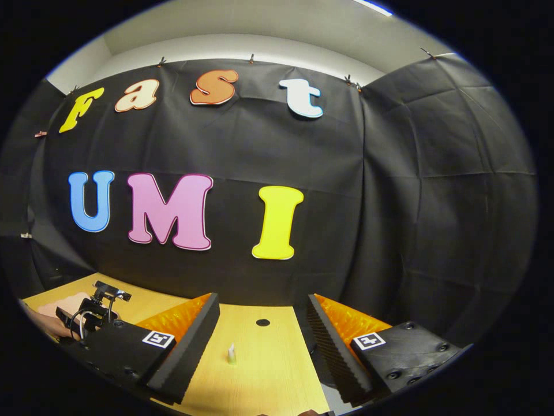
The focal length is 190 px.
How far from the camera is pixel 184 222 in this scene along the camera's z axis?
1.977 ft

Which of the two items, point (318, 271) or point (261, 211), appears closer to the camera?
point (261, 211)

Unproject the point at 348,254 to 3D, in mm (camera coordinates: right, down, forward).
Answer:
(328, 235, 764)

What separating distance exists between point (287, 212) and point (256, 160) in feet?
0.811

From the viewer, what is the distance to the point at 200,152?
0.599m

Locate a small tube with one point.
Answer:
[232,353]

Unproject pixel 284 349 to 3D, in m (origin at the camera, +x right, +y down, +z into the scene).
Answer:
(0.041, 0.559, 0.463)

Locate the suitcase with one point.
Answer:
(66,304)

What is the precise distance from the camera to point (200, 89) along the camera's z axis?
0.580m

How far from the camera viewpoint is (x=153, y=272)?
60.5 cm

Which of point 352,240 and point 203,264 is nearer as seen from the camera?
point 203,264

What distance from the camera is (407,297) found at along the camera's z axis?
50.2 centimetres

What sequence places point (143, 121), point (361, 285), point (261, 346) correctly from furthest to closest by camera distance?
point (361, 285) > point (143, 121) > point (261, 346)

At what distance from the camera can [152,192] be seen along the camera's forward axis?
565 millimetres

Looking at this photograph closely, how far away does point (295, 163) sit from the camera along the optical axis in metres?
0.677

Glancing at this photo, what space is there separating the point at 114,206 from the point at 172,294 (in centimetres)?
51.7

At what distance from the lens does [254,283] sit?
2.284ft

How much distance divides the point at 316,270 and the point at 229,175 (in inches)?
22.17

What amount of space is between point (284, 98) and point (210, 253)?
776mm
